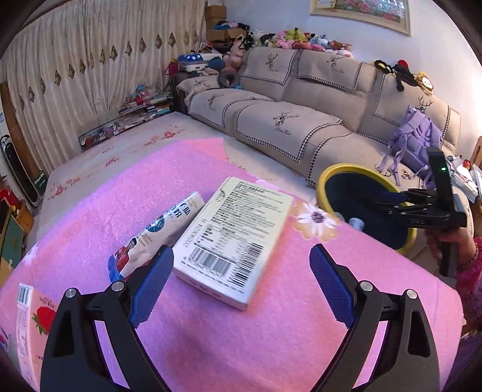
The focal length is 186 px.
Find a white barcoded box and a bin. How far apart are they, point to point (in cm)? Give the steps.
White barcoded box: pixel (235, 238), depth ≈ 14.4 cm
Bin: pixel (331, 172), depth ≈ 33.1 cm
Offset across the image ≈ 20.3 cm
Depth offset = 33.1 − 14.4 = 18.7 cm
Total distance = √(offset across the image² + depth offset²) = √(20.3² + 18.7²) = 27.6 cm
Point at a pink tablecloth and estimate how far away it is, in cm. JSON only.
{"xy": [210, 337], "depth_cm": 11.3}
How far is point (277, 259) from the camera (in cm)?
16.4
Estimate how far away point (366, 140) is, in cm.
92.9
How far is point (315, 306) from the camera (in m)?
0.130
